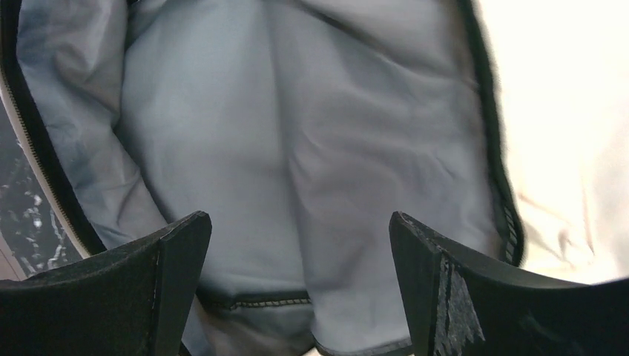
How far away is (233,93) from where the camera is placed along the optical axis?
23.4cm

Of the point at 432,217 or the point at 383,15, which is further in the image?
the point at 432,217

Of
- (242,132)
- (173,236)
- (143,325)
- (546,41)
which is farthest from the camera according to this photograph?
(242,132)

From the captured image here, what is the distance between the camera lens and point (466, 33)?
17.3 centimetres

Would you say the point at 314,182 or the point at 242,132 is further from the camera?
the point at 242,132

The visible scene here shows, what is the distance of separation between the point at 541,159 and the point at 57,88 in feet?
0.932

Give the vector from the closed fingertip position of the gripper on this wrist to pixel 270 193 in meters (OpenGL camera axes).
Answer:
(-0.026, 0.009, -0.097)

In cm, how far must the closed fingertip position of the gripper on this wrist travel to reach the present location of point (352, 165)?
6.7

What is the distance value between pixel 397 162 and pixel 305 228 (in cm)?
7.6

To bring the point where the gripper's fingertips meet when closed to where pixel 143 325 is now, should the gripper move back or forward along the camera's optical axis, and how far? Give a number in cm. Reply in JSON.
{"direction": "back", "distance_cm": 5.9}

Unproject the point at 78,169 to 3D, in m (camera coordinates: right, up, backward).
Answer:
(-0.152, 0.008, -0.204)

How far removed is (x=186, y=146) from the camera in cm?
24.7

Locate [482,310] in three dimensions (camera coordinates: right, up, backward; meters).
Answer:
(0.036, -0.028, -0.069)

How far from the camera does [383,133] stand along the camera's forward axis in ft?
0.647

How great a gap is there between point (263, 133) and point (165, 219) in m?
0.110

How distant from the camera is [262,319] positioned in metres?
0.271

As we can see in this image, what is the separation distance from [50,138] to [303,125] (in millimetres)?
153

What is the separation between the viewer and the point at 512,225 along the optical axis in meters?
0.188

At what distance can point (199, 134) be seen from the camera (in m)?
0.244

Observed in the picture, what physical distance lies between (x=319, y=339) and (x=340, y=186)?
111mm

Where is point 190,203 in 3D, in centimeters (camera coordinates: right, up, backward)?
(-9.9, -1.8, -25.6)

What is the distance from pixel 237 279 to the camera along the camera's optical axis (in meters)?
0.265

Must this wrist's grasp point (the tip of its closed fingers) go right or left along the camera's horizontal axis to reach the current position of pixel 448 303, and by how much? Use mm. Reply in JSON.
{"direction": "right", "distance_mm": 43}

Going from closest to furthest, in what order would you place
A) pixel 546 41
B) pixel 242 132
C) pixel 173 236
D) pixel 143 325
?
pixel 143 325 → pixel 173 236 → pixel 546 41 → pixel 242 132

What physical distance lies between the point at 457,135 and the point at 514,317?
152mm

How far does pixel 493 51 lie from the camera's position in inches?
6.78

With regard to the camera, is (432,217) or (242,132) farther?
(242,132)
